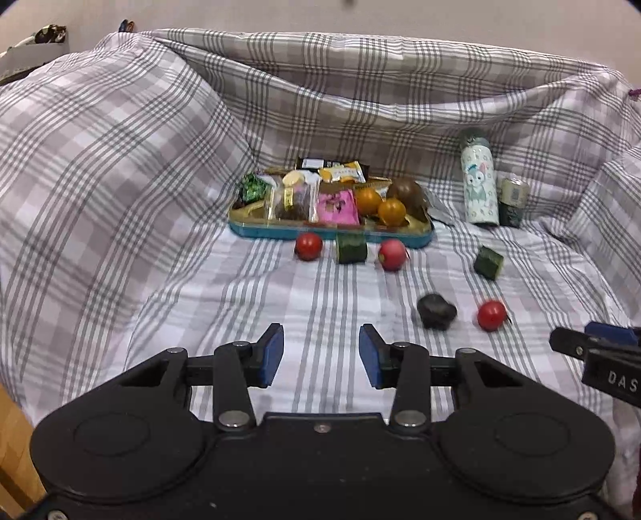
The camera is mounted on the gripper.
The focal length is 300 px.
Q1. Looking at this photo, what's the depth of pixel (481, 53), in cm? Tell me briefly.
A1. 38.7cm or so.

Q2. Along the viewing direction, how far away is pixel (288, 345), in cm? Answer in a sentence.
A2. I'd say 27.0cm.

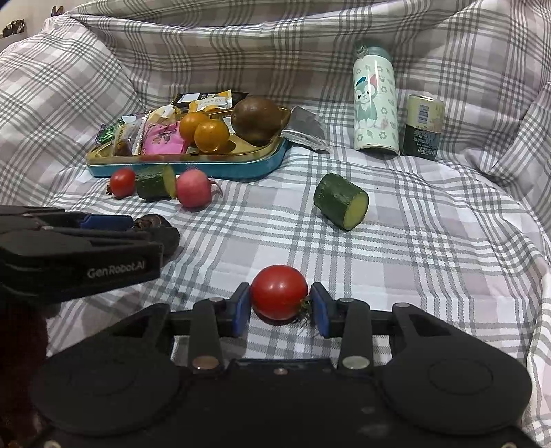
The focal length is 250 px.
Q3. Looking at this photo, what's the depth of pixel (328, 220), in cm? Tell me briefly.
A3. 22.7cm or so.

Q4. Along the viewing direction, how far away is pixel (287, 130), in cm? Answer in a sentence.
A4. I'd say 30.4cm.

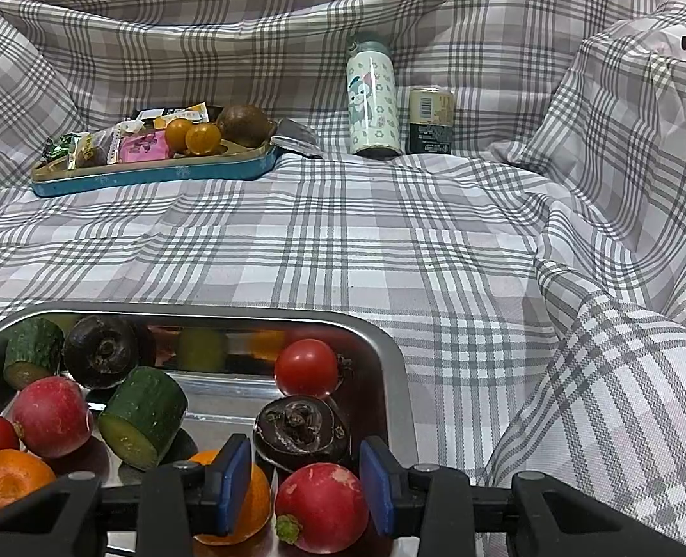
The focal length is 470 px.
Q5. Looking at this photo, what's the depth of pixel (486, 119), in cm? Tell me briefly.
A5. 60.4cm or so.

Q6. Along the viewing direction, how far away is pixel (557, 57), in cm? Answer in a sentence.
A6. I'd say 53.7cm.

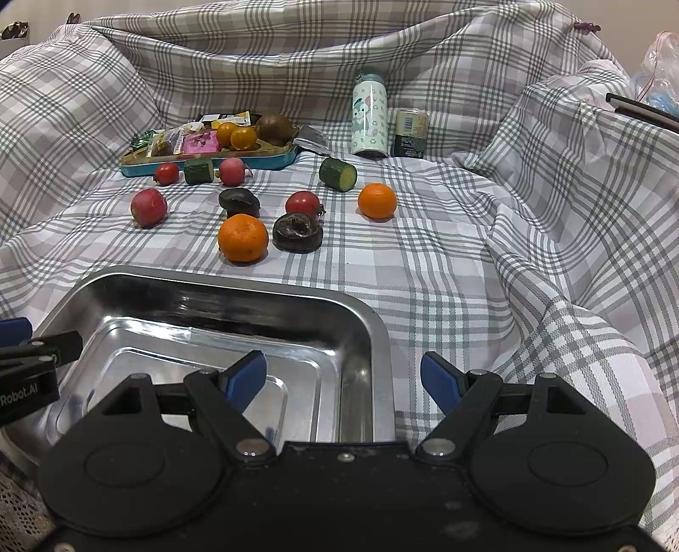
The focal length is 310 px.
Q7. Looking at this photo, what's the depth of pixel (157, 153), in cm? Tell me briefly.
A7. 40.7cm or so.

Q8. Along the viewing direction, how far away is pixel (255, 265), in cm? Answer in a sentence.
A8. I'd say 25.8cm.

